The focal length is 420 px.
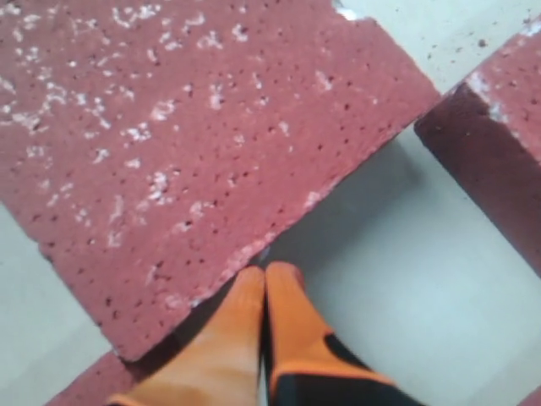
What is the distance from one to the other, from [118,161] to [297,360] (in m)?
0.086

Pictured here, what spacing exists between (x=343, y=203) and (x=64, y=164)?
4.03 inches

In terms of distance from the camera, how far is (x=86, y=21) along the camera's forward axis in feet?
0.453

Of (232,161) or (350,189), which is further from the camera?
(350,189)

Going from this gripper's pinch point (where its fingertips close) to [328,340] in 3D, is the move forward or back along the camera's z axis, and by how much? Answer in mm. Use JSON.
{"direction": "back", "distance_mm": 41}

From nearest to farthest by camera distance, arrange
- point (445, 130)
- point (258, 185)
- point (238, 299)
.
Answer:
point (238, 299) → point (258, 185) → point (445, 130)

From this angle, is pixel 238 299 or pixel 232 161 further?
pixel 232 161

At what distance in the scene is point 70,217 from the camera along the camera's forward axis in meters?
0.126

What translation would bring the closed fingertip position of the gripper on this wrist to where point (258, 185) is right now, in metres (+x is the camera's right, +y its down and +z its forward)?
(-0.003, -0.032, 0.006)

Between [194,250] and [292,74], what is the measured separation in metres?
0.062

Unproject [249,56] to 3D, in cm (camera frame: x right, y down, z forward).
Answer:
(-0.6, -4.1, 13.3)

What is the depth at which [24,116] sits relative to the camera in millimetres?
132

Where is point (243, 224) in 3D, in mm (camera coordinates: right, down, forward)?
(-8, 12, 124)

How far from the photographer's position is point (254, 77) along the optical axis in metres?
0.132

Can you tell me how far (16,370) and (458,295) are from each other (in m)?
0.174

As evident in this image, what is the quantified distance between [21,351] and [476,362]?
17.5 centimetres

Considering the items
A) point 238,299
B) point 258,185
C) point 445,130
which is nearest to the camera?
point 238,299

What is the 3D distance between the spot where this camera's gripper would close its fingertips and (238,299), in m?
0.027

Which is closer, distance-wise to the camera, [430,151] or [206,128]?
[206,128]

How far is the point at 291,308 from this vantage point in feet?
0.298

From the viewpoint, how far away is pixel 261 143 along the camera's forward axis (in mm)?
128

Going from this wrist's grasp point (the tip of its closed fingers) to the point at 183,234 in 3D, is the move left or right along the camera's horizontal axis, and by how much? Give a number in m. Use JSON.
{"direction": "left", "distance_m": 0.025}

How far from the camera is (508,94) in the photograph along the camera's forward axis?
125 mm

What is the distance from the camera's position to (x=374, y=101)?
0.127m

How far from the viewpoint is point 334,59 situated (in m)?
0.131

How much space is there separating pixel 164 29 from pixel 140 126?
3.4 centimetres

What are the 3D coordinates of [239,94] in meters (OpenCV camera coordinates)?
(-0.009, -0.029, 0.131)
